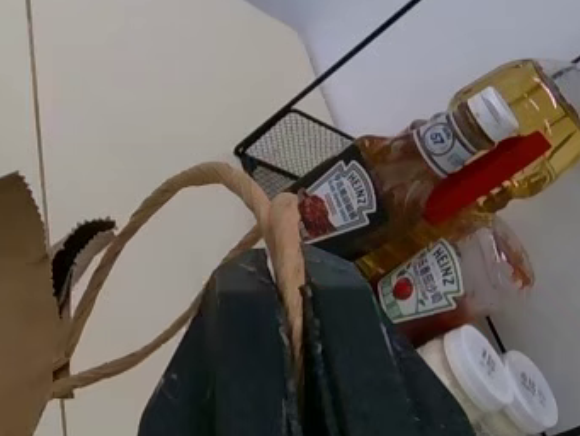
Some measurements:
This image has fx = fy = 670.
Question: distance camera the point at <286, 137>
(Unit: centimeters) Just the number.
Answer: 57.3

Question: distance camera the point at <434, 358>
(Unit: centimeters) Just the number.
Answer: 45.3

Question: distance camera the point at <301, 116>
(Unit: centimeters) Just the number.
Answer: 55.2

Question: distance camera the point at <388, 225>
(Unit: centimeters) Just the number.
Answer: 48.0

